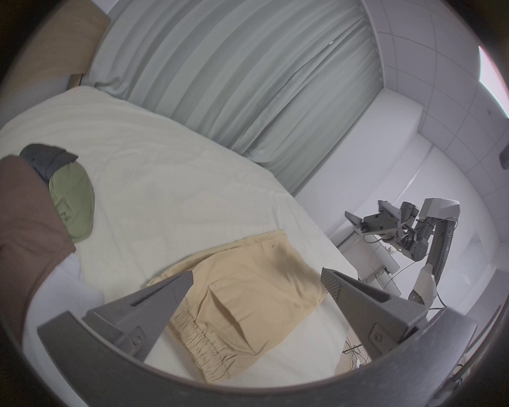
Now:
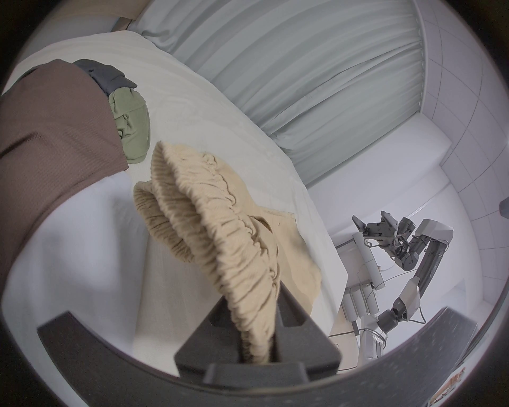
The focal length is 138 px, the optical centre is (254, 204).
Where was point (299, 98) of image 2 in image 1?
[261, 110]
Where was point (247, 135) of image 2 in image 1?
[213, 163]
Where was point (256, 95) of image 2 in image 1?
[218, 119]
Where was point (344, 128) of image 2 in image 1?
[314, 127]
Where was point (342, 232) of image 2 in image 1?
[341, 228]
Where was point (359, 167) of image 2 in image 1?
[339, 160]
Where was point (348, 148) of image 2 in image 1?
[323, 145]
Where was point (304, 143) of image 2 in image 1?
[279, 153]
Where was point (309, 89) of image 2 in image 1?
[269, 98]
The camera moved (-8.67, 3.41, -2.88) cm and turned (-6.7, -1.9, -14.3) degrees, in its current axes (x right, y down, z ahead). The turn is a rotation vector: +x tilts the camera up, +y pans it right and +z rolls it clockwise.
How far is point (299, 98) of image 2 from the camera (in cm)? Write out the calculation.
Match in image 1: (261, 110)
Lens distortion: too large to triangulate
Depth by eye ≈ 101.8 cm
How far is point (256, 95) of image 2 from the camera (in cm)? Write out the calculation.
Match in image 1: (218, 119)
Lens distortion: too large to triangulate
Depth by eye ≈ 94.3 cm
